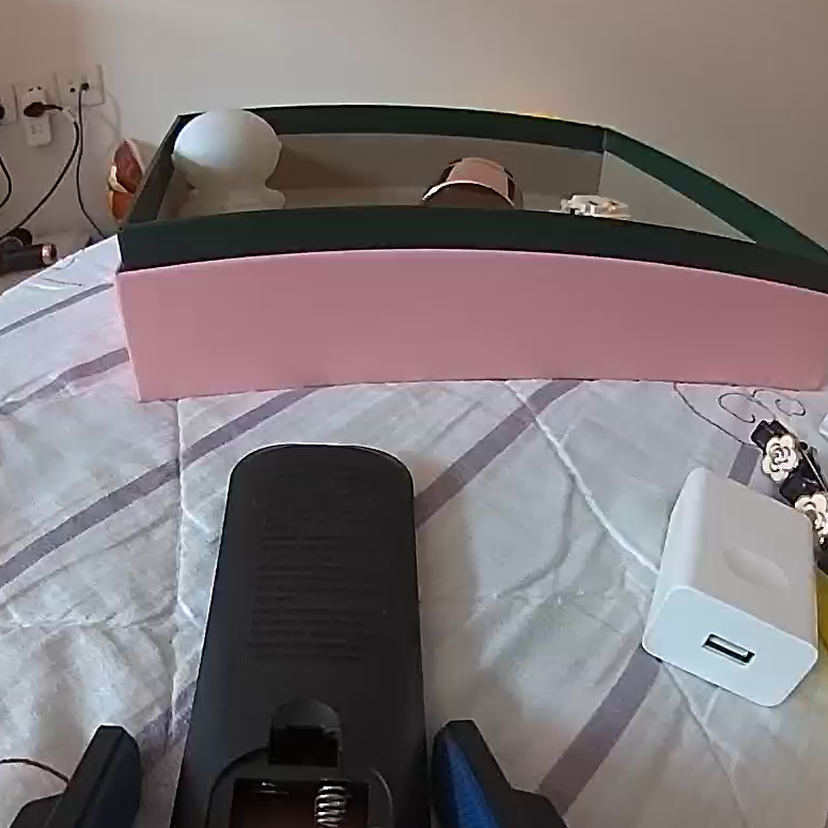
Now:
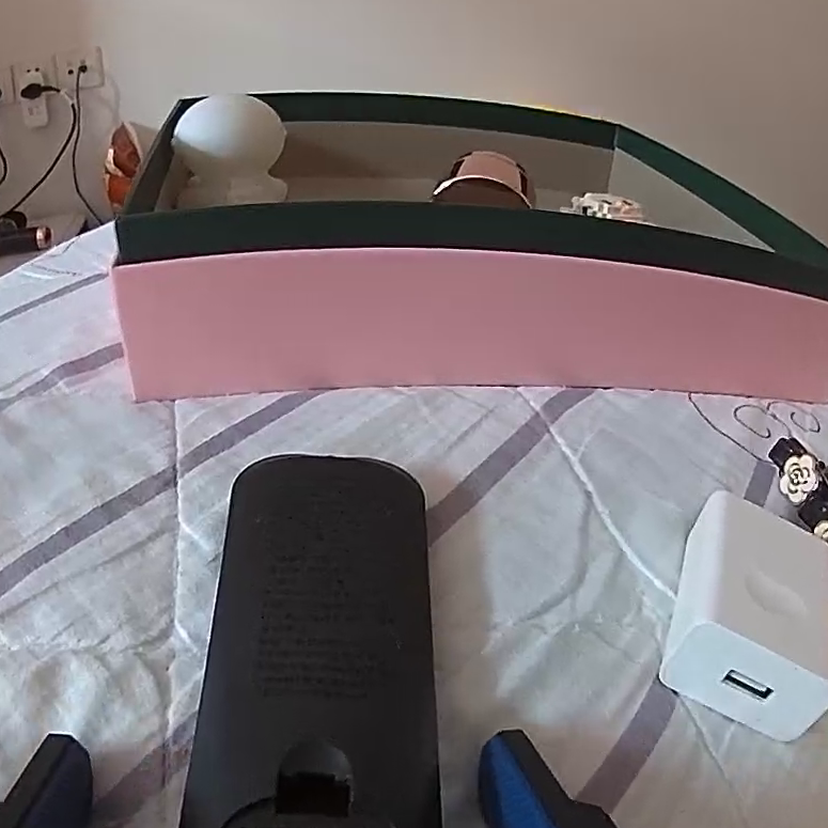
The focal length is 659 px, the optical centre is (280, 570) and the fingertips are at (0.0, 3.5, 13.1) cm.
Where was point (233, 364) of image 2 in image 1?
[232, 365]
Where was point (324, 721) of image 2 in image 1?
[314, 681]
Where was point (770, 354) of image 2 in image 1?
[754, 342]
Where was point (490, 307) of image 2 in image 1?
[477, 304]
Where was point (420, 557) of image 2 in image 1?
[407, 537]
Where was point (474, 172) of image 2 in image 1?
[463, 177]
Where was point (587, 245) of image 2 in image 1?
[573, 242]
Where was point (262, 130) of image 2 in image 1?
[258, 144]
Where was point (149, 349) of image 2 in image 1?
[152, 352]
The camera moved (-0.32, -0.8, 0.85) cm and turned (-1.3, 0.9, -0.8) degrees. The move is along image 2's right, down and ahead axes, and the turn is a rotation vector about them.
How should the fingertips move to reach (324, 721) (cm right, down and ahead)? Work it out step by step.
In image 1: (314, 681)
Lens distortion: small
With the camera's turn undone = (314, 681) rotated by (1.3, -0.9, 0.8) degrees = (302, 666)
Shift in y = 666 - 721 = -55 px
Pixels from centre = 666 - 570 = 96 px
Depth = (focal length * move down - pixels from centre * move ahead) / shift = (659 * (-0.8) - 96 * 0.85) / (-55) = (-527.2 - 81.6) / (-55) = -608.8 / (-55) = 11.1 cm
Right of the camera = (x - centre x) * depth / focal length = (324 - 280) * 11.1 / 659 = 0.7 cm
Down from the camera = (y - centre y) * depth / focal length = (721 - 570) * 11.1 / 659 = 2.5 cm
Offset = (right, down, depth) - fingertips = (0.7, 2.5, 11.1) - (0.0, 3.5, 13.1) = (0.7, -1.0, -2.0) cm
Between the fingers? maybe
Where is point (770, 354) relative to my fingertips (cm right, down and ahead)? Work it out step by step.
In image 1: (754, 342)
Lens distortion: too large to triangulate
Estimated depth ≈ 18.3 cm
Right of the camera ≈ 18.1 cm
Down from the camera ≈ -8.0 cm
Offset = (right, down, depth) - fingertips = (18.1, -8.0, 18.3) - (0.0, 3.5, 13.1) = (18.1, -11.5, 5.2) cm
Between the fingers? no
